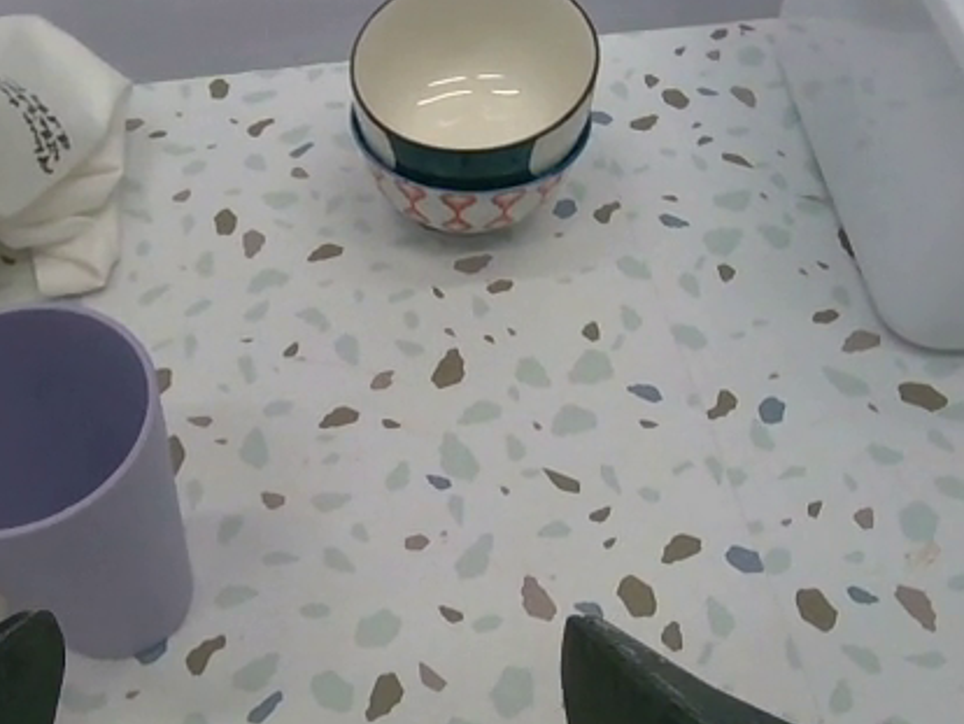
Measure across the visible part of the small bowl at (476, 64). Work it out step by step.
Real span ≈ 11.1 cm
Opposite edges: (352, 80), (594, 80)
Span in pixels = 594 - 352 = 242 px
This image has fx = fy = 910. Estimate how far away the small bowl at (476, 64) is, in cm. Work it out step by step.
Depth = focal length · real span / span in pixels = 910 · 11.1 / 242 = 41.7 cm
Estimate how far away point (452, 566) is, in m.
0.377
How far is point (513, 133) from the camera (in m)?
0.446
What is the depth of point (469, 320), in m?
0.448
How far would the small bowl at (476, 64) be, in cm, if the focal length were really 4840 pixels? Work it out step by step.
Depth = focal length · real span / span in pixels = 4840 · 11.1 / 242 = 222.0 cm
